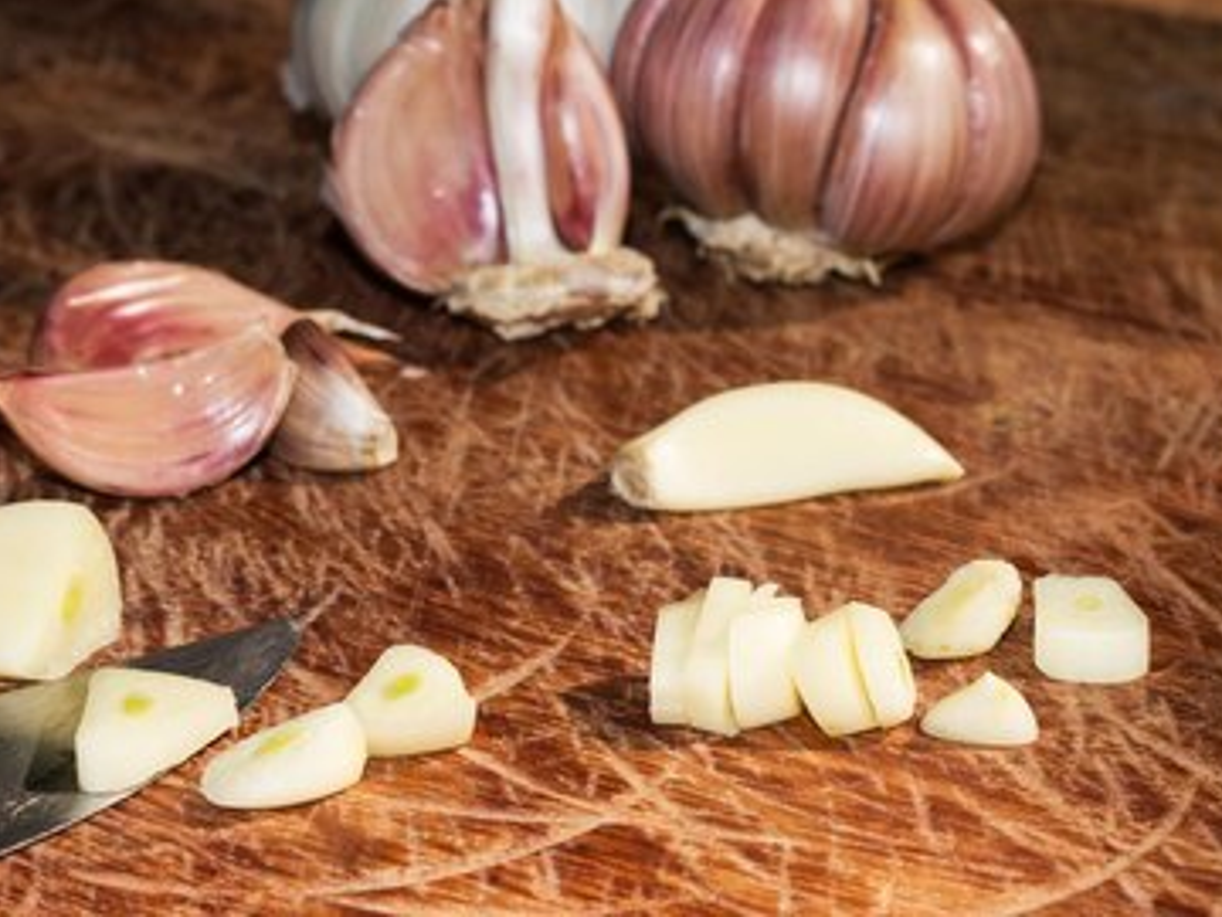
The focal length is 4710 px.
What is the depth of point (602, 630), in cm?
46.2
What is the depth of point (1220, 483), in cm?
49.2
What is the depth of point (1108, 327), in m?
0.533
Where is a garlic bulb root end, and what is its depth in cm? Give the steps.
Location: (558, 293)
Opposite edges: (442, 303), (656, 283)
Apparent span = sqrt((656 - 442)^2 + (303 - 283)^2) = 215 px
Real span ≈ 2.4 cm
Depth = focal length * real span / apparent span = 4710 * 2.4 / 215 = 52.6 cm
